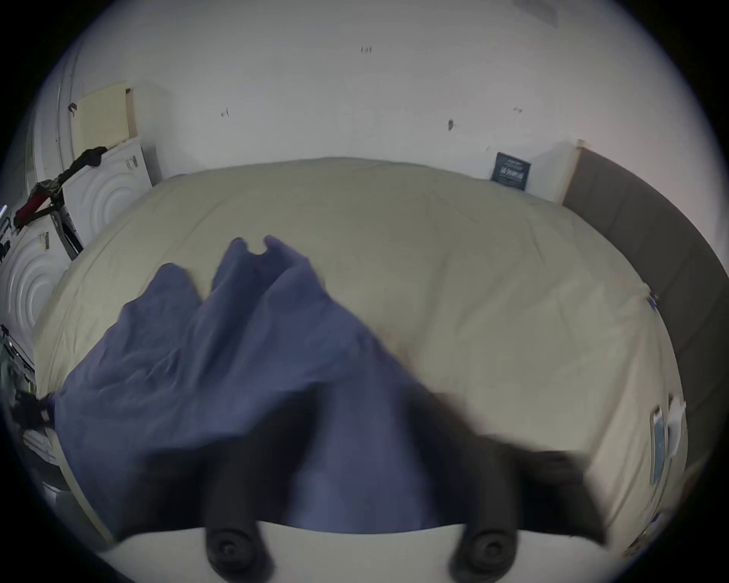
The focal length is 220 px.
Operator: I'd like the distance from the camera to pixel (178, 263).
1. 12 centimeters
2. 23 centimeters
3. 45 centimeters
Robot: 2
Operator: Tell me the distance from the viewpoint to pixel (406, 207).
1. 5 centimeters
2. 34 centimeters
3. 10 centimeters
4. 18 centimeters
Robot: 2
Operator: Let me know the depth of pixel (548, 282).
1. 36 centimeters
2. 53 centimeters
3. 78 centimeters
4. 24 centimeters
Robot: 4
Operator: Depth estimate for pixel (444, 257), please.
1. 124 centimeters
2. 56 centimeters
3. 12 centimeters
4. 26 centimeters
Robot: 4
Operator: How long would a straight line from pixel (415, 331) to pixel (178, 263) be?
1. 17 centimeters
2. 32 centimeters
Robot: 2
